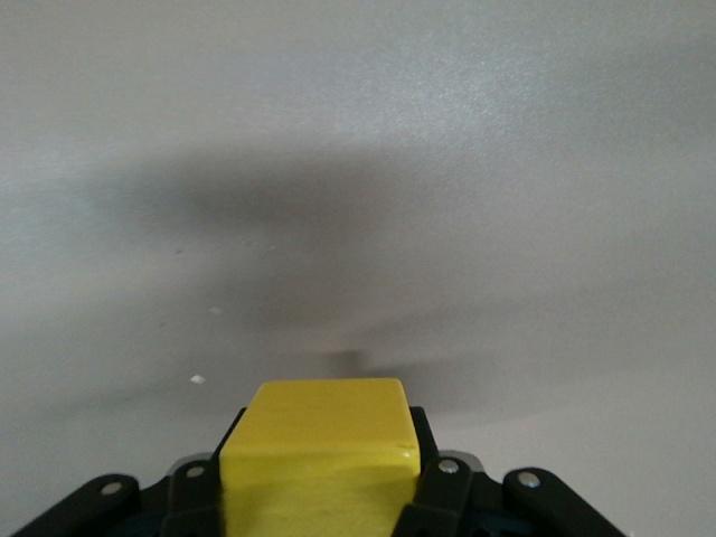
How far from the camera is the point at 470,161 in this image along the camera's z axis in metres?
0.17

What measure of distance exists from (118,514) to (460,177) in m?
0.15

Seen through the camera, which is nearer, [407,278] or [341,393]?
[341,393]

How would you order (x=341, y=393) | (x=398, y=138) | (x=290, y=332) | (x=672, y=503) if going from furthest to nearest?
(x=672, y=503), (x=290, y=332), (x=398, y=138), (x=341, y=393)

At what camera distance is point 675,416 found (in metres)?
0.20

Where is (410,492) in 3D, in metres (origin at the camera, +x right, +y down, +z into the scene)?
(0.012, 0.055, 0.106)

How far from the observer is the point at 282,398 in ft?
0.43

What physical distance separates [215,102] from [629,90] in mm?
158

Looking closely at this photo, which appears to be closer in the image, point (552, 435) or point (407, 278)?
point (407, 278)

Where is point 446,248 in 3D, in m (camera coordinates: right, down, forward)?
(0.036, -0.009, 0.179)

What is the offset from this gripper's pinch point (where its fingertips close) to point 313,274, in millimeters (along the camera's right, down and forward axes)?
(-9, -58, 18)

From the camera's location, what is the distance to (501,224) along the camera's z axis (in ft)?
0.58

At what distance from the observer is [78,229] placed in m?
0.18

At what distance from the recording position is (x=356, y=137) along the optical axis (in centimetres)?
16.8

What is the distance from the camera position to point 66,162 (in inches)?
6.67

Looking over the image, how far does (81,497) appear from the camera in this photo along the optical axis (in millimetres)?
102

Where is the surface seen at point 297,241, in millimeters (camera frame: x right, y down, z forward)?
(-26, -12, 178)

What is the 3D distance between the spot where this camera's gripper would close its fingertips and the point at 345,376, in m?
0.03

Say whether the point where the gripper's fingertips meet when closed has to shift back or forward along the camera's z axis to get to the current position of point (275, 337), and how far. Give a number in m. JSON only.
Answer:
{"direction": "forward", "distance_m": 0.025}

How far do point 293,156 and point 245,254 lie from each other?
1.77 inches

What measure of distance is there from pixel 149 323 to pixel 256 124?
97 mm

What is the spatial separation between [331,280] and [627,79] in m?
0.14

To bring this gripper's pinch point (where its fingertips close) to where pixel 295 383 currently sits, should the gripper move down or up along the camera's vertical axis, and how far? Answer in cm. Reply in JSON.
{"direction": "up", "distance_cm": 2.3}

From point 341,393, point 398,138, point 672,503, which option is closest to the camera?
point 341,393

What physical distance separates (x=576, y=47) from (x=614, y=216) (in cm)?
6.8

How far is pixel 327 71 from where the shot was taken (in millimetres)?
162

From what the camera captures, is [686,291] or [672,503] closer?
[686,291]
